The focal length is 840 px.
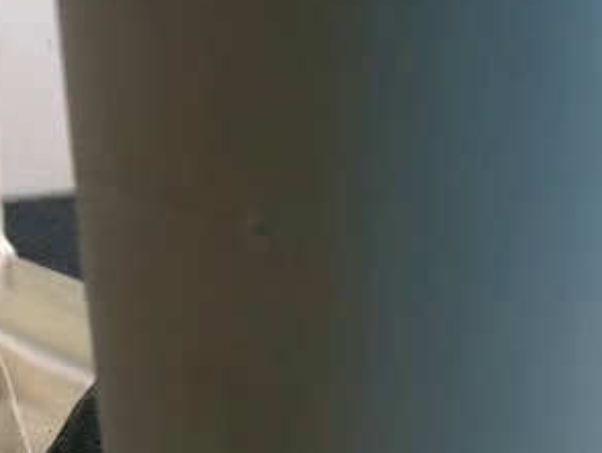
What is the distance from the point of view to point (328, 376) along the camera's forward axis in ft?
0.18

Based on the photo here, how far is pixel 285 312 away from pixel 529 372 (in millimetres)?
16

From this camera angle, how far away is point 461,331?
2.10 inches

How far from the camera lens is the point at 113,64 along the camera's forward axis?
0.183 feet

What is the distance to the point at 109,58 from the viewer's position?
5.6 centimetres

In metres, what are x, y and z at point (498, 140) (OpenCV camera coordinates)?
(0.012, -0.005, 0.050)

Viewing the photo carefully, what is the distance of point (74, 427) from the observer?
82mm

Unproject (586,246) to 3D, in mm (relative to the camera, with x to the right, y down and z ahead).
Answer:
(18, 1, 54)

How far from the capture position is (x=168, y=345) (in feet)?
0.19

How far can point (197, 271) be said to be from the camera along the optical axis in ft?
0.18

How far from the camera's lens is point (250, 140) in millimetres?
52

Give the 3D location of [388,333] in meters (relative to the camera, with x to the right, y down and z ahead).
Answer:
(0.005, 0.007, 0.053)

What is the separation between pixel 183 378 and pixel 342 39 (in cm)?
2.6

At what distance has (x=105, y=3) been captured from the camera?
5.5 centimetres
